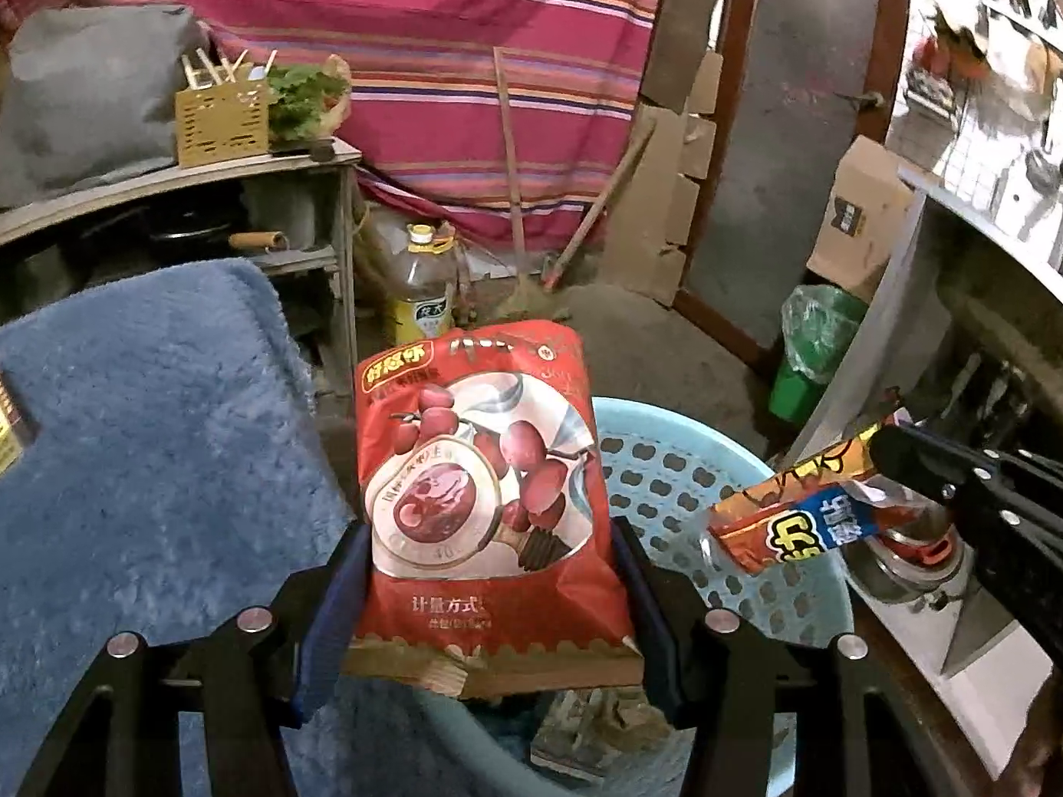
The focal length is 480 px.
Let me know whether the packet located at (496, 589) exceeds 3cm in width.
yes
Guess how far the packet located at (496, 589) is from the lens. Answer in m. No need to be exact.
Close to 0.10m.
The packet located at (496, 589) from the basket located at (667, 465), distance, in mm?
Estimated: 243mm.
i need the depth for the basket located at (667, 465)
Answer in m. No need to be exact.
Around 0.31m.
